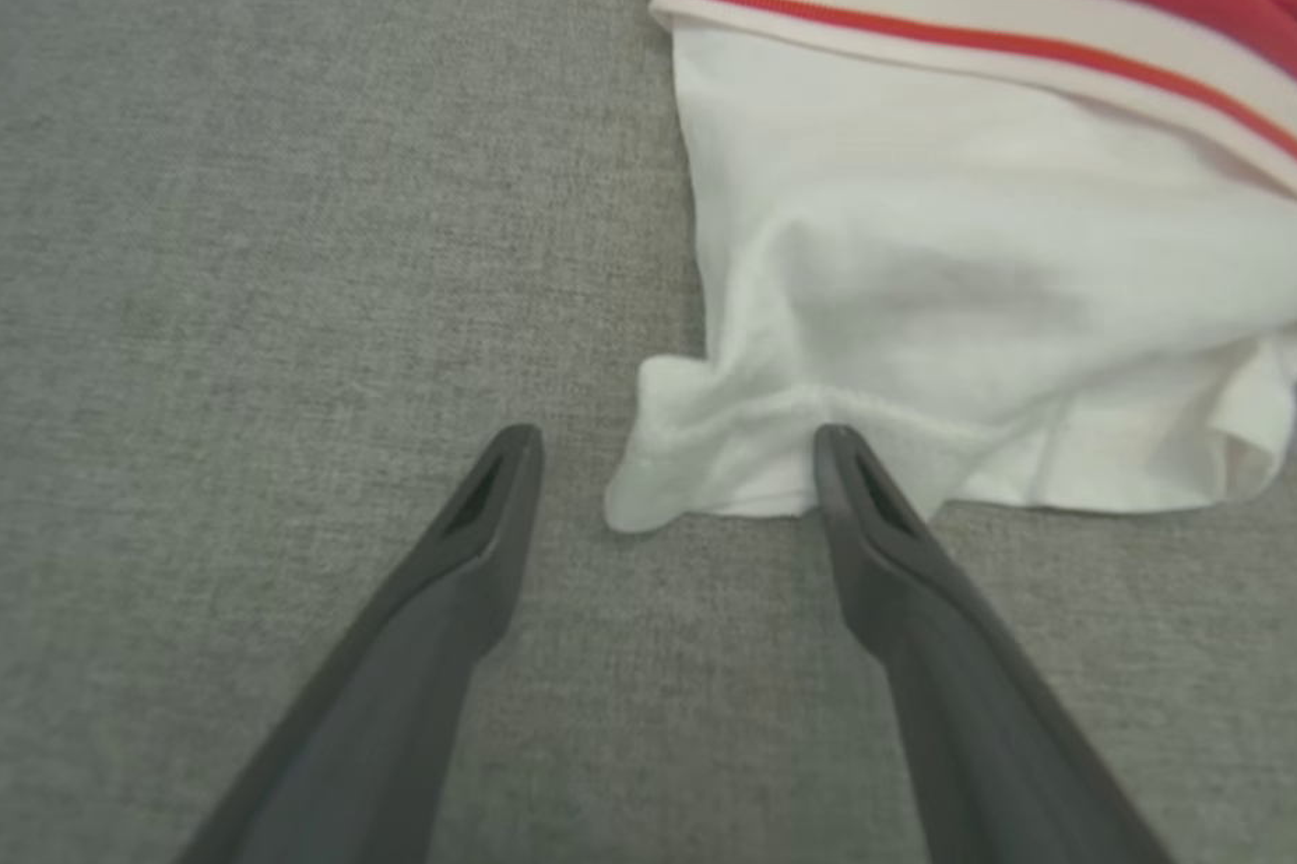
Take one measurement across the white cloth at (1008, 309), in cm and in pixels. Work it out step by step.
Real size ≈ 6.8 cm
Opposite edges: (981, 501), (1040, 90)
Size in the image = √((1040 - 981)² + (501 - 90)²) = 415 px
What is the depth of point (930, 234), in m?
0.094
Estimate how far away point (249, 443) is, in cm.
10.1
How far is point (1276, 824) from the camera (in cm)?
9.3
